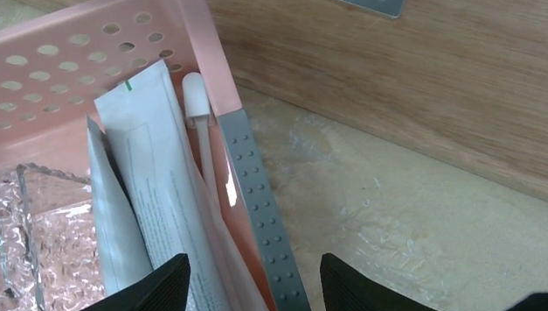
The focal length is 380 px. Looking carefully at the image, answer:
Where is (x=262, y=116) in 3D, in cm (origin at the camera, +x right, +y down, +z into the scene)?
(-0.7, -2.3, 22.8)

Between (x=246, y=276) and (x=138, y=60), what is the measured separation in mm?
122

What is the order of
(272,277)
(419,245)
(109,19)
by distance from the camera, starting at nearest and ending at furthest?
(272,277) < (109,19) < (419,245)

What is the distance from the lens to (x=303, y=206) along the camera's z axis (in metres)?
0.215

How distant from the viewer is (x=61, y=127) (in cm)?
22.7

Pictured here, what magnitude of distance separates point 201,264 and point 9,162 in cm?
14.7

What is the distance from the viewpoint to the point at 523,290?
0.203 m

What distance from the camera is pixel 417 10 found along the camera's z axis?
224 mm

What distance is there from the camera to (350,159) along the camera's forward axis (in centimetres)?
22.0

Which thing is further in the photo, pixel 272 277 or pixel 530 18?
pixel 530 18

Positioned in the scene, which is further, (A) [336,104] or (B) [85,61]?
(A) [336,104]

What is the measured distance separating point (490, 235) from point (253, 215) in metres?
0.151

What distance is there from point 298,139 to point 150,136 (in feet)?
0.274

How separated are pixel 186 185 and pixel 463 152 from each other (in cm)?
14.7

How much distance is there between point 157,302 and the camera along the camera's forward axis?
0.094m

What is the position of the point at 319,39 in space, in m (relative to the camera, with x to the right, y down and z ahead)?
(0.026, -0.067, 0.223)

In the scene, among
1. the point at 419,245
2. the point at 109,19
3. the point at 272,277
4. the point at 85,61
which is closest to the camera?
the point at 272,277

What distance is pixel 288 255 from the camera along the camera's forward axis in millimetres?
125

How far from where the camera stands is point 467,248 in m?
0.208

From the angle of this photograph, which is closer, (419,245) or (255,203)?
(255,203)

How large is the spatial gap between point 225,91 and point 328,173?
9.8 centimetres

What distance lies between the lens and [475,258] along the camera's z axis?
207 mm

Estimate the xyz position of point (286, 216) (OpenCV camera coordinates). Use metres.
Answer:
(0.007, 0.035, 0.215)
